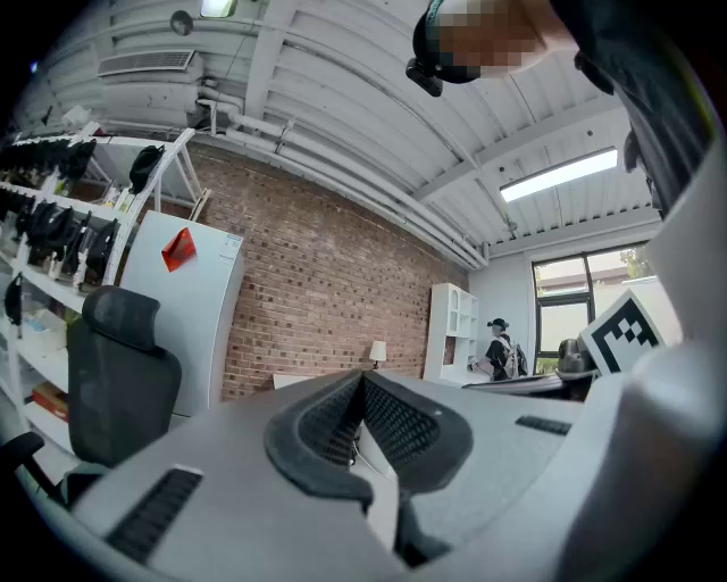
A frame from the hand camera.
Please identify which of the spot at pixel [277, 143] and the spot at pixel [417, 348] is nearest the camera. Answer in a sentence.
The spot at pixel [277, 143] is the nearer one.
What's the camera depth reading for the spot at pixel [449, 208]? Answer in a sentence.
The camera is 7.0 feet from the spot at pixel [449, 208].
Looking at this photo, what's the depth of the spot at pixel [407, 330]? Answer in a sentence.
I'd say 6.6 feet.
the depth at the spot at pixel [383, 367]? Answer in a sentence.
The spot at pixel [383, 367] sits about 5.7 feet away.
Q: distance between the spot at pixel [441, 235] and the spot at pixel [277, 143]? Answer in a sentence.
I'd say 7.0 feet.
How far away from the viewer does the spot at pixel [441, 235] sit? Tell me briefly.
Somewhere near 7.1 feet.
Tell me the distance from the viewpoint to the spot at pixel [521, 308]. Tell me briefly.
Around 7.5 feet.
